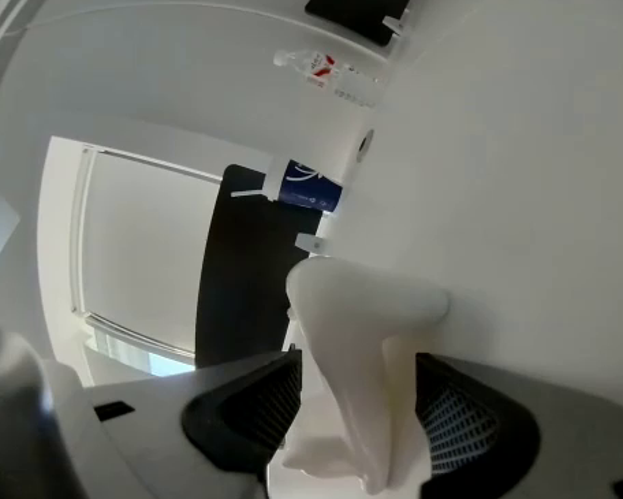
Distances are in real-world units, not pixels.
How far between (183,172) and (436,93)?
31.26 inches

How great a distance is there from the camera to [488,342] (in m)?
0.066

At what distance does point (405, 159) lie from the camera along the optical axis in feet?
0.619

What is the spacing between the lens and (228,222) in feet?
1.490

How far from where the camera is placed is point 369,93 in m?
0.348

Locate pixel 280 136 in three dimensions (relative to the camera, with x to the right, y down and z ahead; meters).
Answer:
(-0.091, -0.301, 0.520)

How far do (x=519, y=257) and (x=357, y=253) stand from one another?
190 mm

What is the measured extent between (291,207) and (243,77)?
1.352 feet

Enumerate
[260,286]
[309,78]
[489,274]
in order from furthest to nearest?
1. [260,286]
2. [309,78]
3. [489,274]

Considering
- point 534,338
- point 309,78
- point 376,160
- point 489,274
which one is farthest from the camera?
point 309,78

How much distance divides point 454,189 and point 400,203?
0.216 feet

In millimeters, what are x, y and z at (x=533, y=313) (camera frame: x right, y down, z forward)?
(84, 26, 49)

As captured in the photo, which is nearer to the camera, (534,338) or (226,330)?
(534,338)

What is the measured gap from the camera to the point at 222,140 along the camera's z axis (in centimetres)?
49.1

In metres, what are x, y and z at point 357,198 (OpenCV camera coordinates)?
(0.069, -0.078, 0.305)

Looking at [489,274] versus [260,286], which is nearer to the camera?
[489,274]

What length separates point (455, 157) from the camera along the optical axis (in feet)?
0.378

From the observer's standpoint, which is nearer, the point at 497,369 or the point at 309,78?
the point at 497,369

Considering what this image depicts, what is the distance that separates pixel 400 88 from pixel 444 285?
0.321m

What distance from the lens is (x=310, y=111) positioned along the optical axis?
1.682ft

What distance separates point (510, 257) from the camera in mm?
66

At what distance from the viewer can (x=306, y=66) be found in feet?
1.068

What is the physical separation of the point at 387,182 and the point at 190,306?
2.756ft
